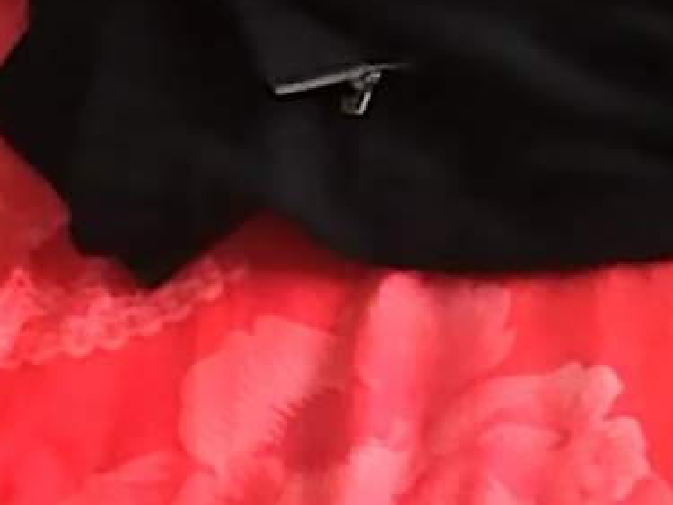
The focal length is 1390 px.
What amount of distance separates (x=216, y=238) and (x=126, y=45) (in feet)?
0.326

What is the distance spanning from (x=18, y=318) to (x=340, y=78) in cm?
18.1

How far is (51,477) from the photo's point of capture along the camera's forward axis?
1.978ft

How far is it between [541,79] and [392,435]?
0.174m

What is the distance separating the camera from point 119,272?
655 mm

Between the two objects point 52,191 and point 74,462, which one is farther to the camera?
point 52,191

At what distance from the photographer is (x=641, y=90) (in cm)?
61.7

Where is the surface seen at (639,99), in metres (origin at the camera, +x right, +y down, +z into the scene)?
(0.137, -0.069, 0.617)

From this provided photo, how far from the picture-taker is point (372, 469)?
1.913 ft

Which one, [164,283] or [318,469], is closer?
[318,469]

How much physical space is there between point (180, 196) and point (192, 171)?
13 millimetres

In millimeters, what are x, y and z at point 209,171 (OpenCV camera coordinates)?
(-56, -36, 633)

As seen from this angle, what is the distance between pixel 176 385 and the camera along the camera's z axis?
62.3cm

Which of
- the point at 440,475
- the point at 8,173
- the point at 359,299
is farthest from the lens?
the point at 8,173

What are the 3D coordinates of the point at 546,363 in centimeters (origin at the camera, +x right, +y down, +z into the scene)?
(9.3, 4.9, 61.0)

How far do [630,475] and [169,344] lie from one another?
213 mm

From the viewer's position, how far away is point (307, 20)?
2.046 feet

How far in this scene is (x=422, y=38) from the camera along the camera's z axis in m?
0.624

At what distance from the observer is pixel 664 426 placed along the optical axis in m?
0.582

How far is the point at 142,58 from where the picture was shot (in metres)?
0.650

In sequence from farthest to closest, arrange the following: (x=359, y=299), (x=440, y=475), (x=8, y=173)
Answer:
(x=8, y=173), (x=359, y=299), (x=440, y=475)

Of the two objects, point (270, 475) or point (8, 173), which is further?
point (8, 173)
